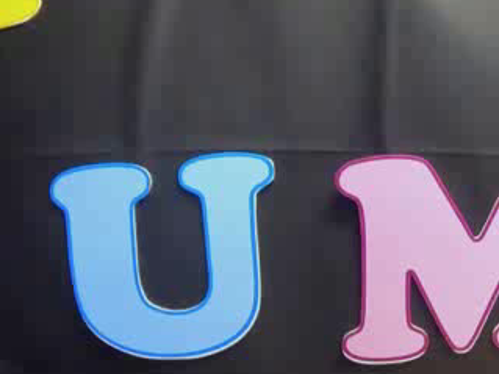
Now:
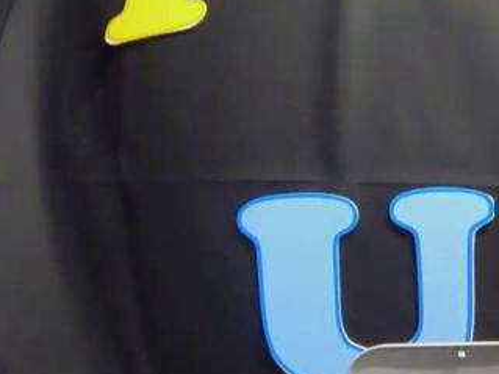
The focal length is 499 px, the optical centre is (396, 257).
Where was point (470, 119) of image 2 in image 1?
[254, 90]
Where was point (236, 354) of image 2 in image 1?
[57, 321]
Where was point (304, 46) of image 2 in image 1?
[117, 32]
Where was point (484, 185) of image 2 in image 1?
[264, 149]
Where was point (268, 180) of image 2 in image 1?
[78, 154]
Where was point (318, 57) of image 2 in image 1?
[127, 41]
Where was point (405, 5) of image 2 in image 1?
out of view
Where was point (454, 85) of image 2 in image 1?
[242, 60]
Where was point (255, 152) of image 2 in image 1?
[69, 129]
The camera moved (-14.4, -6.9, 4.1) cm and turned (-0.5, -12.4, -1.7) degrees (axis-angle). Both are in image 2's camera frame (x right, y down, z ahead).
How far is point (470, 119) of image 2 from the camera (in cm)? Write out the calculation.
In image 1: (254, 90)
Lens distortion: too large to triangulate
Depth ≈ 62.7 cm
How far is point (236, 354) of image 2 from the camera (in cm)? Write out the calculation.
In image 1: (57, 321)
Lens distortion: too large to triangulate
Depth ≈ 68.9 cm
